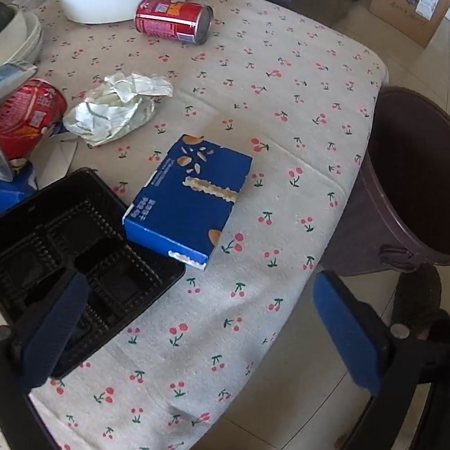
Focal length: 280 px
- I'd like to know the width of the torn blue box at (179, 215). (Unit: centimeters) No need to be exact. Tell me briefly.
- Around 6 centimetres, I'd say.
- Measure the torn blue box at (179, 215) to the black plastic tray at (69, 223), straight line. (Unit: centimeters) No need to be exact. Tell me briefly.
- My estimate is 9 centimetres.
- Find the depth of the black plastic tray. (Unit: centimeters) No need to be exact. Tell me briefly.
- 19 centimetres.
